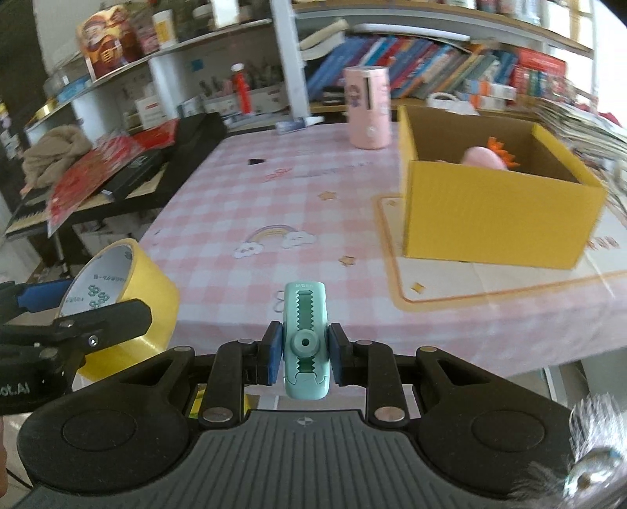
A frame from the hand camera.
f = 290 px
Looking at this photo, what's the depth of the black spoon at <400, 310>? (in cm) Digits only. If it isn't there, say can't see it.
can't see it
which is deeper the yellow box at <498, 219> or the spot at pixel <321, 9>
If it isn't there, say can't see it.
spot at pixel <321, 9>
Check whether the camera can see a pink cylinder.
Yep
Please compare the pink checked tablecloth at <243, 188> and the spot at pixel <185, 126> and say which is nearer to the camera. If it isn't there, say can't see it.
pink checked tablecloth at <243, 188>
